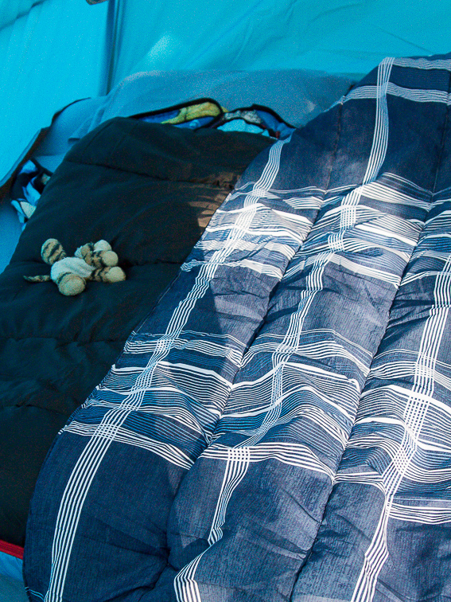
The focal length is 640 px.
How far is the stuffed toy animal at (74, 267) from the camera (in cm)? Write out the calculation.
Edges: (24, 276), (125, 278)
Actual size ≈ 20.8 cm
Size in pixels = √((125 − 24)² + (278 − 276)²) = 101 px
Depth = focal length × actual size / size in pixels = 640 × 20.8 / 101 = 131.8 cm
